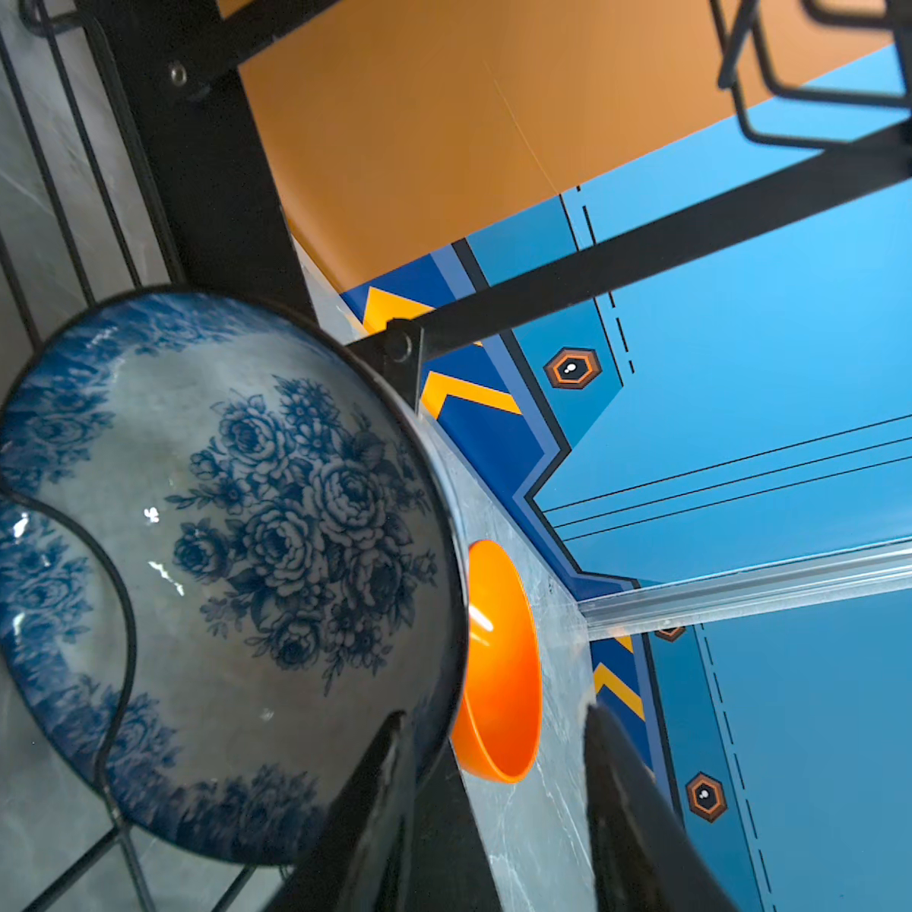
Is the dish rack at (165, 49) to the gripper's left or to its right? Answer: Should be left.
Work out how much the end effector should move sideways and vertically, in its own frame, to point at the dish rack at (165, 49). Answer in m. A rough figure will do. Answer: Go 0.10m to the left and 0.12m up.
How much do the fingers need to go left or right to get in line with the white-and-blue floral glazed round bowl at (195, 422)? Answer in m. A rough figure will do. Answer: About 0.08m to the left, I think.
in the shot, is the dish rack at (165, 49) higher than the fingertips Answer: Yes.
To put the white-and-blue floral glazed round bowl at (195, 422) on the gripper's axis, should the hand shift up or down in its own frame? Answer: The gripper should go up.
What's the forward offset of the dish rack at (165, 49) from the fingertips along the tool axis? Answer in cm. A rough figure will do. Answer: Roughly 13cm.
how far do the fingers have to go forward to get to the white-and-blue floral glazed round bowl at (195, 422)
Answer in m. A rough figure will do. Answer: 0.07m in the pointing direction.
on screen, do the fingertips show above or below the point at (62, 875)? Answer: The fingertips appear above the point at (62, 875) in the photo.
